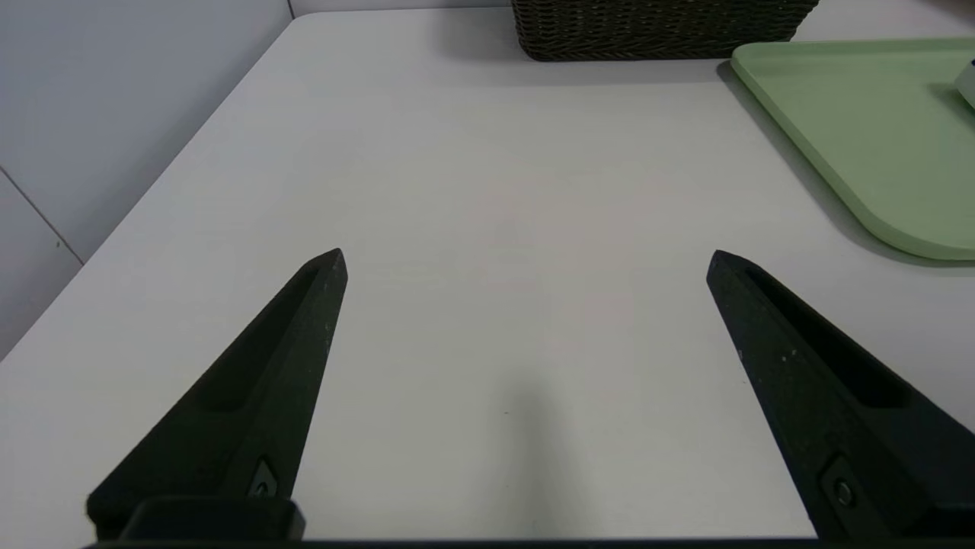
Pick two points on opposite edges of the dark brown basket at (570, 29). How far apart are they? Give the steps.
True size ~ 23.6 cm
Edge pixels: (517, 30), (794, 30)
Size in pixels = 794 - 517 = 277 px
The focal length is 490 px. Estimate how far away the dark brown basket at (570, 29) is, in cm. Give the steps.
Distance = focal length * true size / size in pixels = 490 * 23.6 / 277 = 41.7 cm
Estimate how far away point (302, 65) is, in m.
0.45
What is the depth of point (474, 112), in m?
0.37
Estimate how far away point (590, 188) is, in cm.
29.8
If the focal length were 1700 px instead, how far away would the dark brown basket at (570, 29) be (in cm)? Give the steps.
Distance = focal length * true size / size in pixels = 1700 * 23.6 / 277 = 144.8 cm
